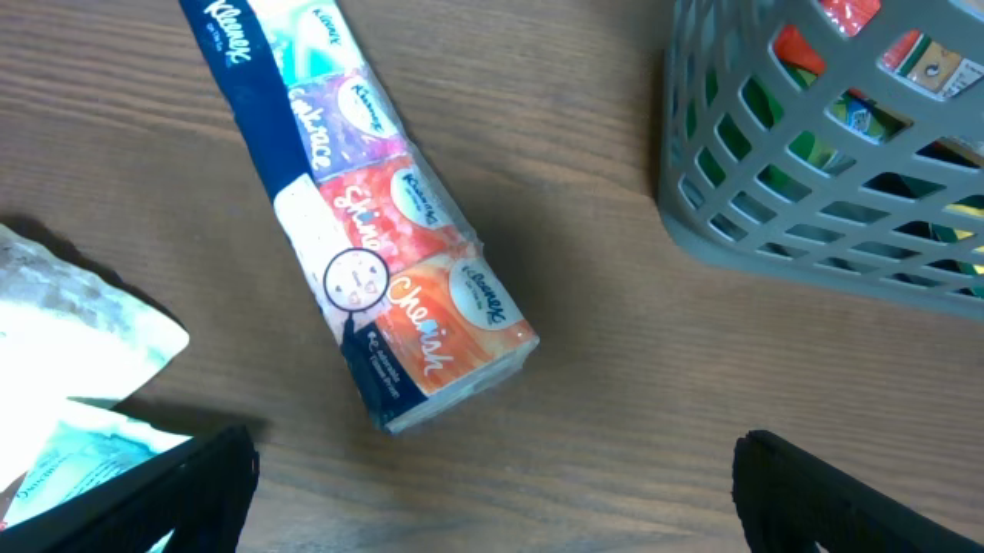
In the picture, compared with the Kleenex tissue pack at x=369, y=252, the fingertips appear lower.
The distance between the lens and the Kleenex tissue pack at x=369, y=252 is 0.208 m.
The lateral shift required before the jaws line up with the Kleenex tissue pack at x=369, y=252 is 0.052 m to the left.
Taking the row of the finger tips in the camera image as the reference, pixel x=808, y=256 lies above it.
